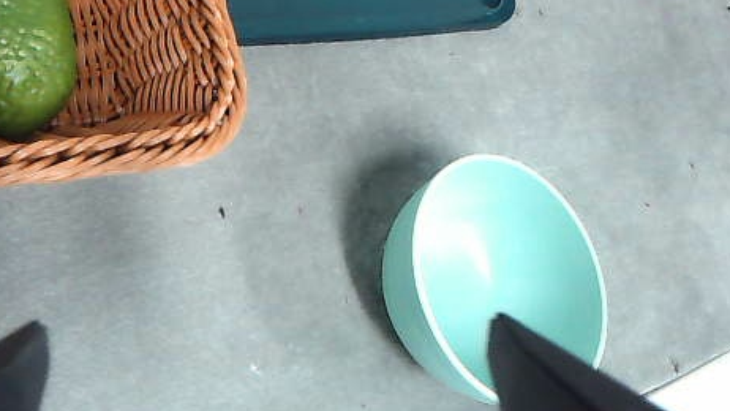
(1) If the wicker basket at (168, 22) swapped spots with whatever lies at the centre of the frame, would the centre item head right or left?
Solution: Left
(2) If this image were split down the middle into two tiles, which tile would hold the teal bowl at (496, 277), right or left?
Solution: Right
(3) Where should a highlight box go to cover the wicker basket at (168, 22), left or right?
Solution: Left
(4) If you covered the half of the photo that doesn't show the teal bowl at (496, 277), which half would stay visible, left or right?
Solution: Right
